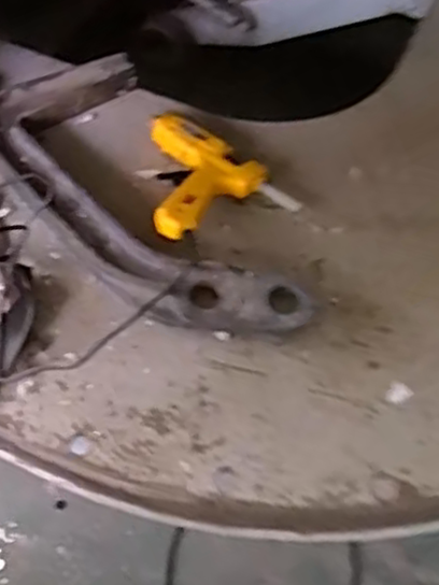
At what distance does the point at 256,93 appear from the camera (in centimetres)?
146.7

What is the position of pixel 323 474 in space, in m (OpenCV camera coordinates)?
(0.096, 0.172, 0.786)

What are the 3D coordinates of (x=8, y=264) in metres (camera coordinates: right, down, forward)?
(-0.243, -0.033, 0.869)

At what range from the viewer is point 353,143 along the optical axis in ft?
3.199

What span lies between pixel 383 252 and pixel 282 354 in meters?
0.179

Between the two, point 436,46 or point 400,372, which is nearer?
point 400,372

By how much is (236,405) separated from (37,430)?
205 millimetres

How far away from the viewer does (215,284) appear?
84.9 centimetres

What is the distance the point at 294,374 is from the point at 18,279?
32.4cm

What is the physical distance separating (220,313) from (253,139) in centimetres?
27.1

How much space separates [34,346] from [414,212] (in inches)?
18.33

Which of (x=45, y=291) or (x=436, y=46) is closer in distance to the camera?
(x=45, y=291)

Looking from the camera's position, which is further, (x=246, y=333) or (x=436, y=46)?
(x=436, y=46)

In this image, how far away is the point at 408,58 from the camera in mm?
1042

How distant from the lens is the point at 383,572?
1.261 m

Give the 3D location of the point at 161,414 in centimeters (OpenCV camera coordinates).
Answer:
(-6.1, 12.2, 80.3)

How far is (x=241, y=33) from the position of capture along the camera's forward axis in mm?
1402

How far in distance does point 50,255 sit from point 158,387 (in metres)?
0.213

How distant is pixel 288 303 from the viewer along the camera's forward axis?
33.51 inches

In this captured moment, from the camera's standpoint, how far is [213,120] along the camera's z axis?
1007 mm

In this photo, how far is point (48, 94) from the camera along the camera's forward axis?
3.205 ft
